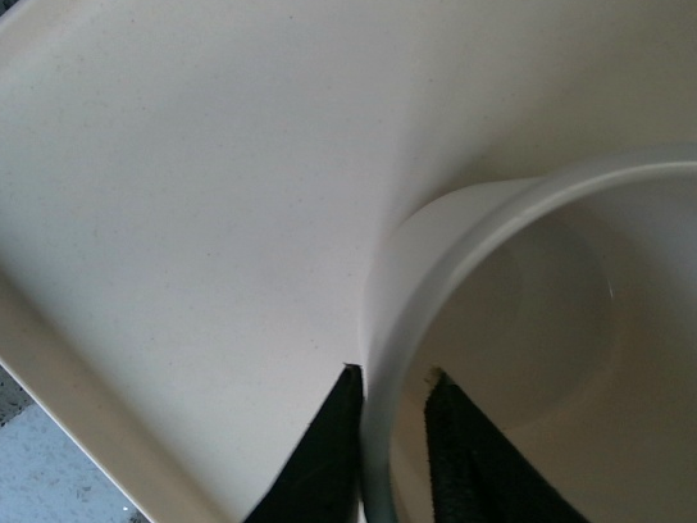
- What's the depth to the surface at (128, 4) in cm?
= 15.7
- Does the surface at (114, 72) or the surface at (335, 460) sit farther from the camera?
= surface at (114, 72)
- Which is farther from the spot the photo was taken from, the surface at (675, 42) or the surface at (374, 500)?
= surface at (675, 42)
- Straight-line distance, the surface at (335, 460) to the surface at (128, 4) in cm?
= 15.1
- What depth would a depth sensor at the camera report for the surface at (183, 21) in cm?
= 15.7
- Checking: how far is the surface at (5, 1) from my camera right now in cm?
= 15.4
